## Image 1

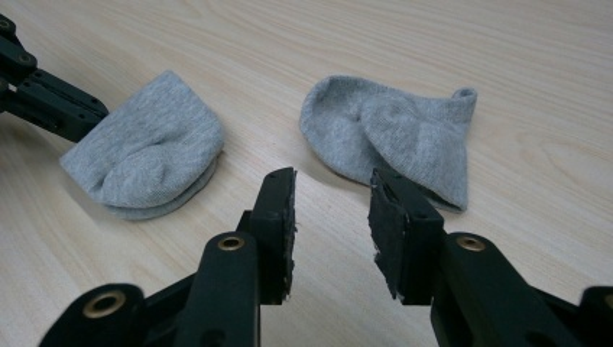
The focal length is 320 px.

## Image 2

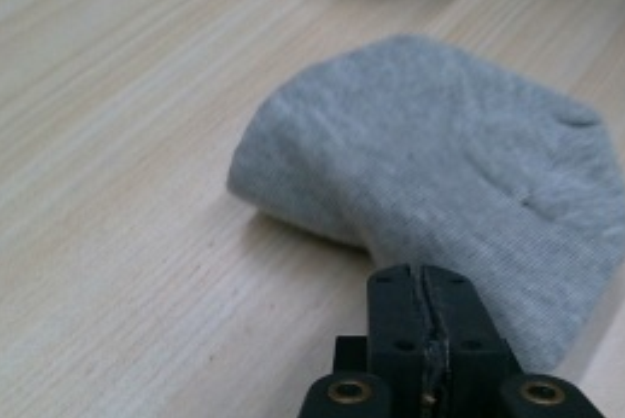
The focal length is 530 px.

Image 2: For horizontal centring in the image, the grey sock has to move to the left.
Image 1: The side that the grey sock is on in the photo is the left.
